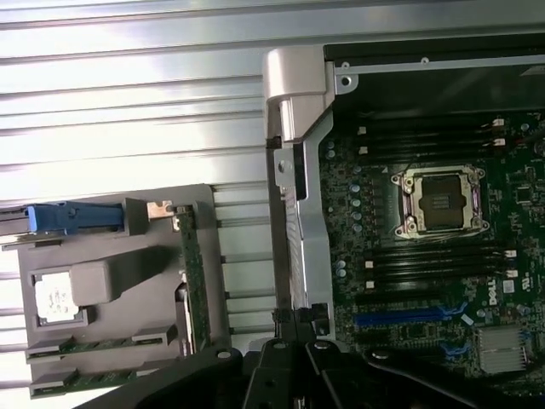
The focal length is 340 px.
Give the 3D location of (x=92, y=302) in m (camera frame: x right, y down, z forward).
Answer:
(-0.121, 0.064, 0.225)

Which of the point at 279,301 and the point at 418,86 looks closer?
the point at 418,86

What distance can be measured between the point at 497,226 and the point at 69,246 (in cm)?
46.2

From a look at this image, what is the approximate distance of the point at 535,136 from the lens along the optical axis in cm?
34.4

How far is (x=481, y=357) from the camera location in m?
0.350

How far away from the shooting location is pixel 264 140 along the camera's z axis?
0.372 m

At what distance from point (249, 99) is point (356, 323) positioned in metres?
0.268

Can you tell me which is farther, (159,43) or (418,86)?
(159,43)

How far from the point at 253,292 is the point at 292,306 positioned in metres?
0.047

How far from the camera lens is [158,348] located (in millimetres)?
357

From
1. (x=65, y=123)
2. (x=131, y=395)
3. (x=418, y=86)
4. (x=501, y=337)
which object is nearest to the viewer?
(x=131, y=395)

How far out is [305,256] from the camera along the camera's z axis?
0.666ft

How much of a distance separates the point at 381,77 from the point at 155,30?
0.282 m

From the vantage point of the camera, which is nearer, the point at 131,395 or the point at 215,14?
the point at 131,395

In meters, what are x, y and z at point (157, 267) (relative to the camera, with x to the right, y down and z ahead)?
(-0.118, 0.062, 0.348)

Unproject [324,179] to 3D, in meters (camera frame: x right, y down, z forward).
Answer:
(0.056, -0.031, 0.356)

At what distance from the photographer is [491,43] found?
216 millimetres

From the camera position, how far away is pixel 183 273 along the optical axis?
11.34 inches

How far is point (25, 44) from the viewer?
0.373 meters

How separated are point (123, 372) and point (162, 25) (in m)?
0.384

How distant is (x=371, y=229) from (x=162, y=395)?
0.307 metres

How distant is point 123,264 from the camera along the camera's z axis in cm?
25.5

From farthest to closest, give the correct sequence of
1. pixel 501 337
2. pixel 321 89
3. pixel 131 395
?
pixel 501 337 → pixel 321 89 → pixel 131 395
